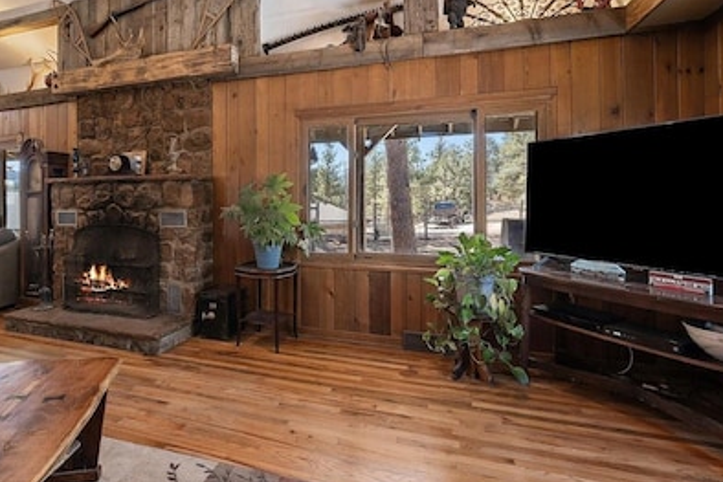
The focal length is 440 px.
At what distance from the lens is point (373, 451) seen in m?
2.26

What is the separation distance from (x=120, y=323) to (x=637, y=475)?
3575 mm

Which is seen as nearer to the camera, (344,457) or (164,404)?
(344,457)

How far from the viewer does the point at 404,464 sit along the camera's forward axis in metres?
2.18

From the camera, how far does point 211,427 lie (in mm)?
2359

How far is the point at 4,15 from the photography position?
418 centimetres

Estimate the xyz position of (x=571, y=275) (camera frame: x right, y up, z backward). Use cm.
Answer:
(124, -18, -290)

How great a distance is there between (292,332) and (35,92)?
401 cm

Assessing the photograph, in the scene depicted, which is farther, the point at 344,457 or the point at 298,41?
the point at 298,41

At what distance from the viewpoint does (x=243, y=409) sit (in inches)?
101

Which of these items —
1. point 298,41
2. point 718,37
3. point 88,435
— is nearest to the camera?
point 88,435

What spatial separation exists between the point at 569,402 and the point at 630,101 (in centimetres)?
203

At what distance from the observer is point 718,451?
244 cm

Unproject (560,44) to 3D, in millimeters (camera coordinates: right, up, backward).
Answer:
(1391, 1428, -3192)

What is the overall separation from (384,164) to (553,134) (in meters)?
1.26

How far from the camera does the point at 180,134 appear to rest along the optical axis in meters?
3.97

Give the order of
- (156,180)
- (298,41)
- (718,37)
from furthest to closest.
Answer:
(298,41), (156,180), (718,37)

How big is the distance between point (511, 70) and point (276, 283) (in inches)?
95.3

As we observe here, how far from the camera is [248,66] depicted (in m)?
3.68

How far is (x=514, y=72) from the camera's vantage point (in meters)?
3.28

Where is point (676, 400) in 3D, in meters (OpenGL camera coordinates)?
(1.67, -0.84, -2.73)

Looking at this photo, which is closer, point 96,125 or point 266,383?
point 266,383

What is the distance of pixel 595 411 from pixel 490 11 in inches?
120
